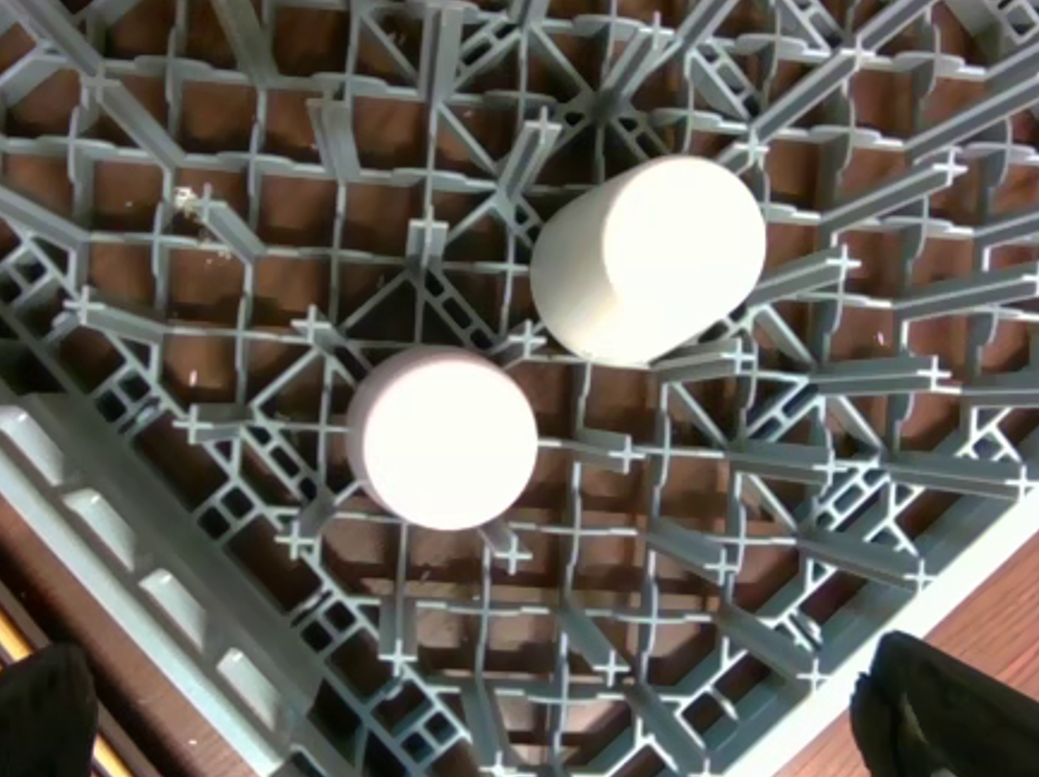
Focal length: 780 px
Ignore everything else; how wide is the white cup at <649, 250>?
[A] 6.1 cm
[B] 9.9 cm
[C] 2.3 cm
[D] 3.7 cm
A
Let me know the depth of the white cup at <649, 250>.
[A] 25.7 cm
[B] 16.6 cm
A
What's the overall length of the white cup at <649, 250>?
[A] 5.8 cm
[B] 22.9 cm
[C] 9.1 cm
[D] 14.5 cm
C
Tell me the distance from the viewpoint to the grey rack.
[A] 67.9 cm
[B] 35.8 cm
B
